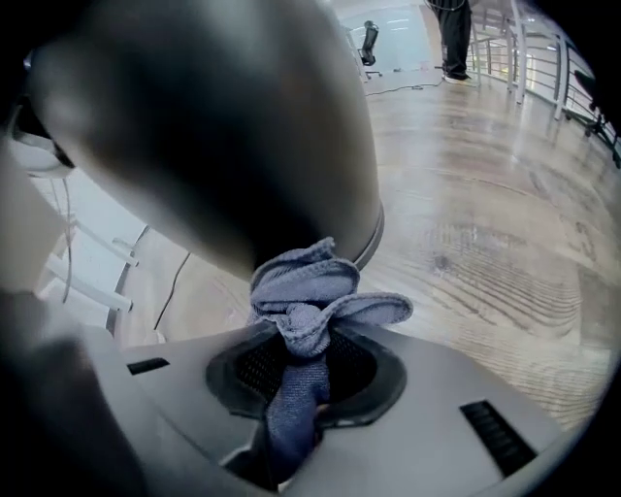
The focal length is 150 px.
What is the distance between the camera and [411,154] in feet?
0.652

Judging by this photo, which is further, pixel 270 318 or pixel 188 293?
pixel 188 293

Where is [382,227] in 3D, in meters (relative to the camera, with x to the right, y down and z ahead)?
(0.082, -0.021, 0.153)

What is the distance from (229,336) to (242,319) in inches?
5.00

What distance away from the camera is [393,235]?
0.145 m

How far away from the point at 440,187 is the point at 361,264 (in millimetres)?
154

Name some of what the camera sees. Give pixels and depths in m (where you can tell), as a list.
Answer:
- dark wall [224, 127]
- bunched blue-grey cloth [305, 301]: 0.097 m

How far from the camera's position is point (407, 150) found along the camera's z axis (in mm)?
209

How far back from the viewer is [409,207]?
15.3cm

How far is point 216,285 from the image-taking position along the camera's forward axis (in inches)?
8.93

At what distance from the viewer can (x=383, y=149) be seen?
0.235 metres

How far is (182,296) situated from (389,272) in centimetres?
39.0

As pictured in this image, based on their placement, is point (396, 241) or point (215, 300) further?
point (215, 300)

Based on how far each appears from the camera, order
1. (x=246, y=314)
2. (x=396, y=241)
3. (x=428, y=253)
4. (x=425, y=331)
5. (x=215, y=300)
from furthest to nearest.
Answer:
(x=215, y=300), (x=246, y=314), (x=396, y=241), (x=428, y=253), (x=425, y=331)

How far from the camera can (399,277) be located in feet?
0.402

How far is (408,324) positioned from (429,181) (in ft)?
0.609

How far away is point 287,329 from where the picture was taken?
8.0 centimetres

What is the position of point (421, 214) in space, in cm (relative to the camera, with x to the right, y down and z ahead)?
(12.9, -3.7, 14.2)
